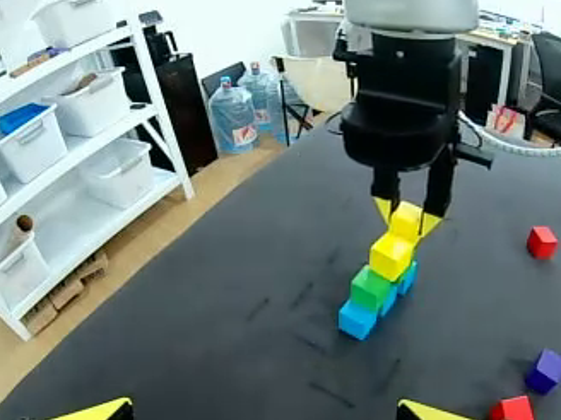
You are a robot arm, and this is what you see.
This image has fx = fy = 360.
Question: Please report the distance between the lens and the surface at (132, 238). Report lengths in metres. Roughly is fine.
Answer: Looks like 1.70 metres.

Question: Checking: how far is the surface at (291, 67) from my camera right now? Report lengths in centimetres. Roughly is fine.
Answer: The depth is 165 centimetres.

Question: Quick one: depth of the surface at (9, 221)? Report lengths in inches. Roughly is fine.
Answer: The camera is 50 inches from the surface at (9, 221).

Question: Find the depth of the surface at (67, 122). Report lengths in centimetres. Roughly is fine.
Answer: Approximately 136 centimetres.

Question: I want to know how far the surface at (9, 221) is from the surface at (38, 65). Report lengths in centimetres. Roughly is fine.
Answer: Roughly 69 centimetres.

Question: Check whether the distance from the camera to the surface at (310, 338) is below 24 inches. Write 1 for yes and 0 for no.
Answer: 1

